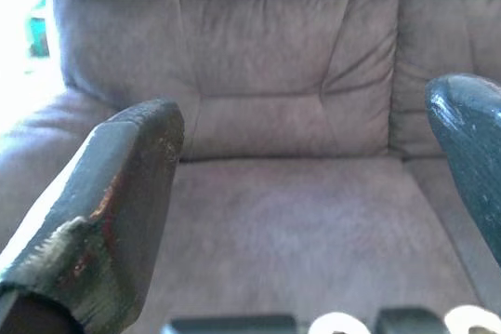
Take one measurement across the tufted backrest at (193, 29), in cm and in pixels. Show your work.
Physical size ≈ 63.9 cm
Edge pixels: (56, 29), (396, 29)
Size in the image = 396 - 56 = 340 px
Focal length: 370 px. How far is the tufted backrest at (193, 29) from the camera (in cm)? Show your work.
Distance = focal length * physical size / size in the image = 370 * 63.9 / 340 = 69.5 cm
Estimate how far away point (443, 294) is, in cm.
44.3
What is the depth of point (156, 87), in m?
0.679
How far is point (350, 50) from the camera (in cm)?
69.2
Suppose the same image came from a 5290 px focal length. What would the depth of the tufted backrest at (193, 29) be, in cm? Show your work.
Distance = focal length * physical size / size in the image = 5290 * 63.9 / 340 = 994.2 cm
